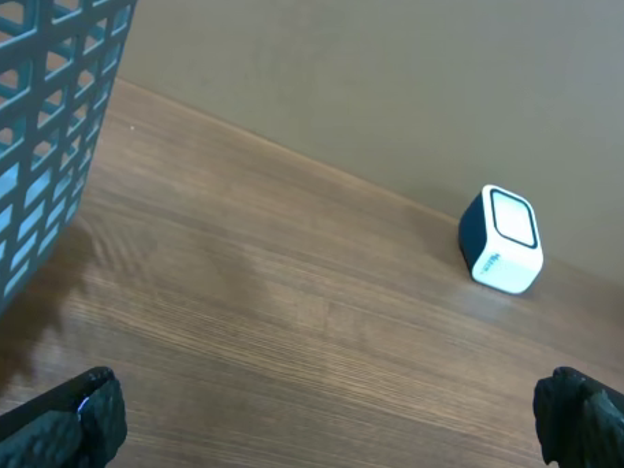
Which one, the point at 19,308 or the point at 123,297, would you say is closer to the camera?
the point at 19,308

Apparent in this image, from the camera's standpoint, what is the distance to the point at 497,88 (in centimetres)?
57.6

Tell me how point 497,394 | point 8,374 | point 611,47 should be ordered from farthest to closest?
point 611,47 > point 497,394 > point 8,374

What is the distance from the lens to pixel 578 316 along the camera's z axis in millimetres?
604

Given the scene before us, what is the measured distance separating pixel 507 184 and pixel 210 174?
435 millimetres

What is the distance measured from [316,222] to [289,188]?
0.210ft

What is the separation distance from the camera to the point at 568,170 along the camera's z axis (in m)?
0.634

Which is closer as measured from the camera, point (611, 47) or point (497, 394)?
point (497, 394)

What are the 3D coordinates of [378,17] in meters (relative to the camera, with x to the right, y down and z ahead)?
(0.082, -0.267, 0.539)

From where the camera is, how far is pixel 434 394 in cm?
38.5

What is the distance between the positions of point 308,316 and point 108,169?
24.7 cm

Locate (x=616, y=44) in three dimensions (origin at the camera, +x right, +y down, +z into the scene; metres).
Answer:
(0.384, -0.239, 0.534)

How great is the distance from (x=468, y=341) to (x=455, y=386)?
0.241 ft

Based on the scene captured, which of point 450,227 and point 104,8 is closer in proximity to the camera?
point 104,8

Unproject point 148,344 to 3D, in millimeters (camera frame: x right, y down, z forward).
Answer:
(-115, 78, 318)

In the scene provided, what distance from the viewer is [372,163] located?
650mm

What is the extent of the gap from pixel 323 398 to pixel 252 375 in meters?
0.057

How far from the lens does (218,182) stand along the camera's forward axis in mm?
506

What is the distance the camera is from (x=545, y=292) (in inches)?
24.42

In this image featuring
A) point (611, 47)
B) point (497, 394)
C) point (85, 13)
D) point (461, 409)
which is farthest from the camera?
point (611, 47)

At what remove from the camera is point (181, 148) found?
0.532 meters

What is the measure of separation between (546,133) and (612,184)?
0.144 meters

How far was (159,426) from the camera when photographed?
276 millimetres
